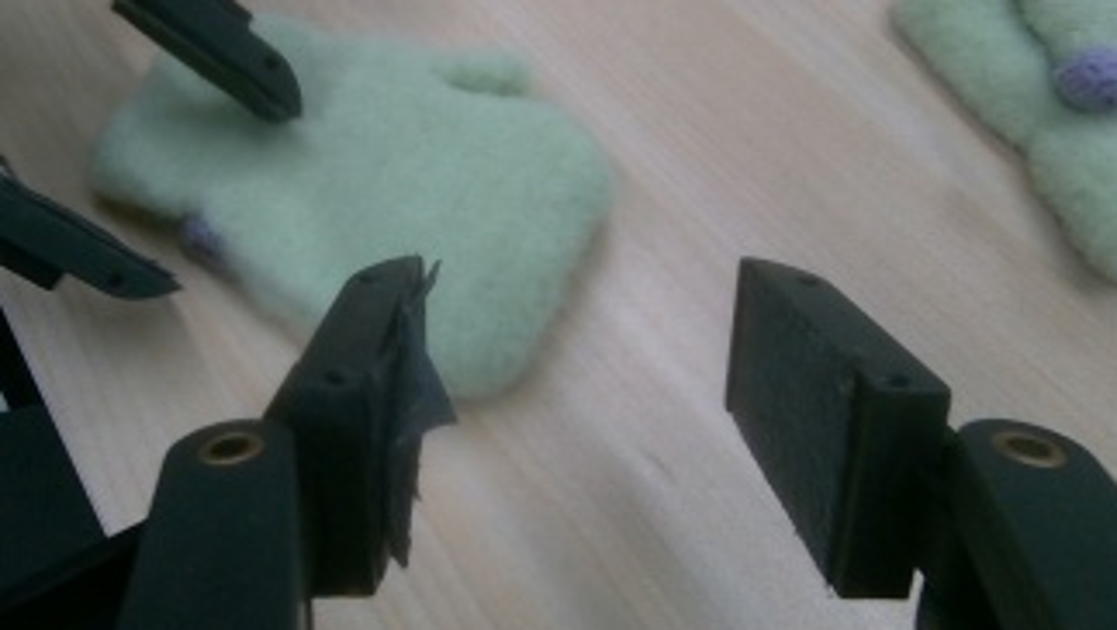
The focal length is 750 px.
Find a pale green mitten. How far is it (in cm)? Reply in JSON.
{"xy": [434, 167], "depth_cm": 16.3}
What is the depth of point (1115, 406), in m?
0.15
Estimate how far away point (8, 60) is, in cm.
20.4
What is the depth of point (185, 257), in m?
0.17
